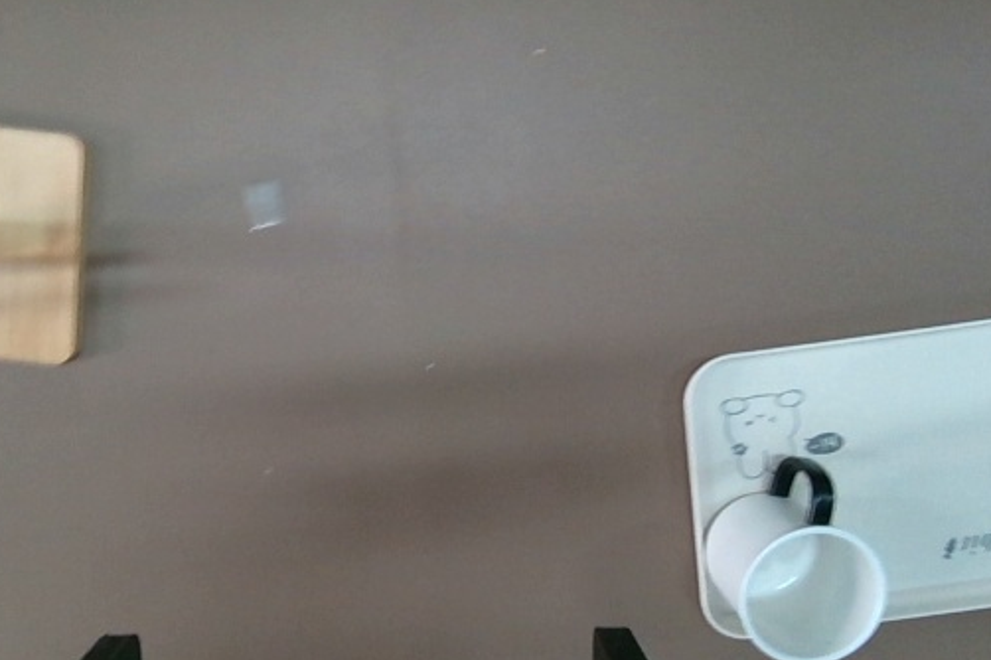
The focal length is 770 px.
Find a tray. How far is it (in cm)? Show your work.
Location: (924, 419)
Edge pixels: (858, 337), (891, 616)
Span in the image = √((891 - 858)² + (616 - 337)²) = 281 px
Actual span ≈ 21.4 cm
Depth = focal length × actual span / span in the image = 770 × 21.4 / 281 = 58.6 cm
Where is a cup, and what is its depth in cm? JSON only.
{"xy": [806, 587], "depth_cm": 54.0}
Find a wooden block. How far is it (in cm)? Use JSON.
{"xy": [8, 178], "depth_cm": 52.5}
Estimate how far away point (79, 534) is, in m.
0.569
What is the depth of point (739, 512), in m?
0.541
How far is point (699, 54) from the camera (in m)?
0.518
